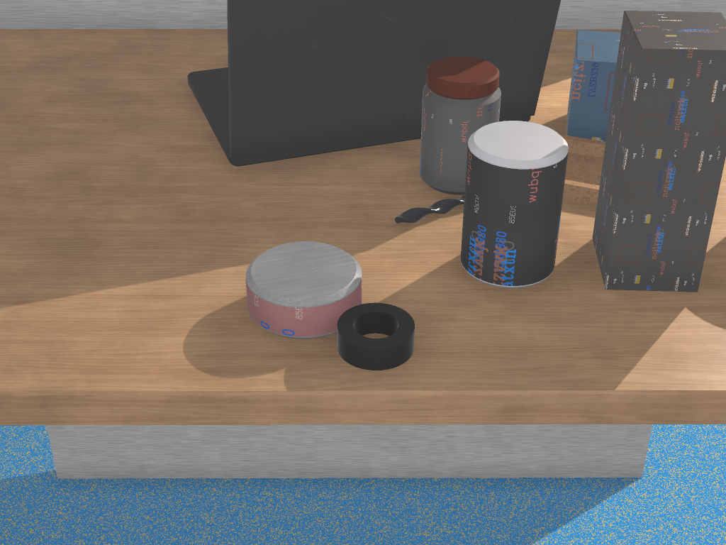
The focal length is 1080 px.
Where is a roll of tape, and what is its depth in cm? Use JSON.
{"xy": [376, 348], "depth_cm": 73.7}
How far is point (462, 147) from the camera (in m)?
0.924
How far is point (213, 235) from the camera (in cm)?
89.8
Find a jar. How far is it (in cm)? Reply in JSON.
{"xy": [454, 117], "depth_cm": 91.0}
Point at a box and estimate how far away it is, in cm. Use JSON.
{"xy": [662, 151], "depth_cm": 76.6}
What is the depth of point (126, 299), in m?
0.819
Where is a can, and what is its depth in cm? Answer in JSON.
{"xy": [512, 203], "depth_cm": 78.8}
